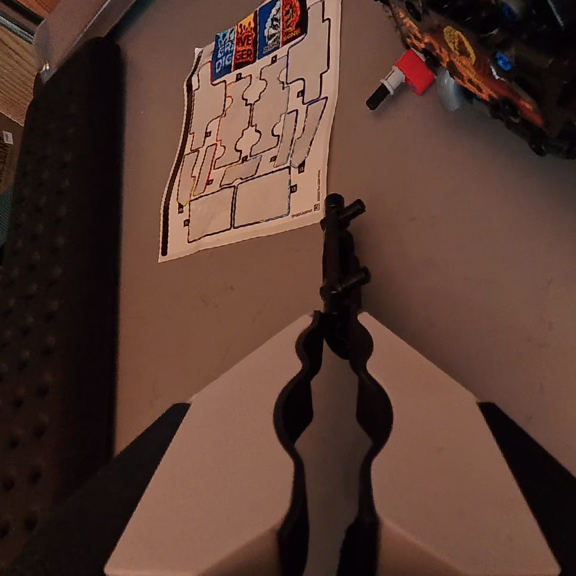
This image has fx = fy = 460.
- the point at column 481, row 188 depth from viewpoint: 6 in
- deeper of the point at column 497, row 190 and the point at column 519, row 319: the point at column 497, row 190
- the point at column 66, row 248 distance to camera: 11 in
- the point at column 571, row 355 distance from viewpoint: 5 in
